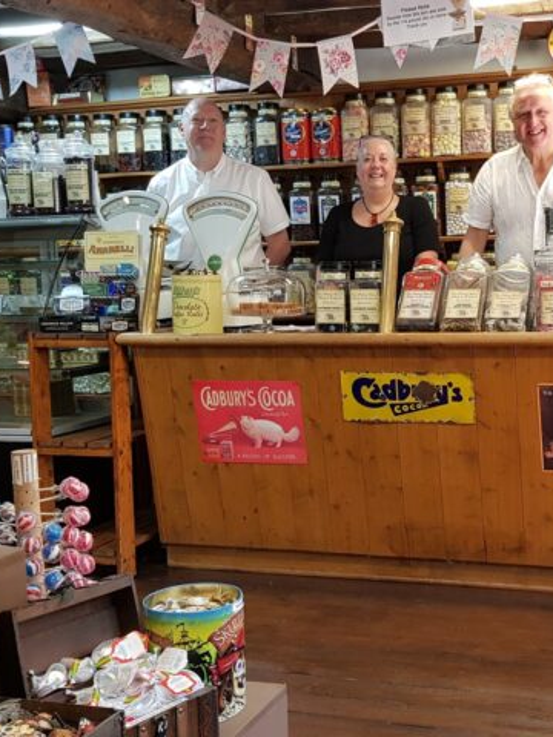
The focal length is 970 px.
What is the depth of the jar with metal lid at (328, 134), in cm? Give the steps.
Opposite edges: (325, 107), (327, 161)
Actual size ~ 30.0 cm
Apparent size = sqrt((327 - 325)**2 + (161 - 107)**2) = 54 px
Depth = focal length * actual size / apparent size = 970 * 30.0 / 54 = 538.9 cm
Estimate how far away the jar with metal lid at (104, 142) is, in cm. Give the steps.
Opposite edges: (101, 113), (103, 171)
Actual size ~ 35.2 cm
Apparent size = sqrt((103 - 101)**2 + (171 - 113)**2) = 58 px
Depth = focal length * actual size / apparent size = 970 * 35.2 / 58 = 588.7 cm
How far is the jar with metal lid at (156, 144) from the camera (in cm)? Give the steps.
Opposite edges: (154, 110), (157, 171)
Actual size ~ 36.1 cm
Apparent size = sqrt((157 - 154)**2 + (171 - 110)**2) = 61 px
Depth = focal length * actual size / apparent size = 970 * 36.1 / 61 = 574.0 cm
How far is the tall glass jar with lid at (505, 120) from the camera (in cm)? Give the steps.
Opposite edges: (501, 84), (505, 150)
Actual size ~ 34.8 cm
Apparent size = sqrt((505 - 501)**2 + (150 - 84)**2) = 66 px
Depth = focal length * actual size / apparent size = 970 * 34.8 / 66 = 511.5 cm
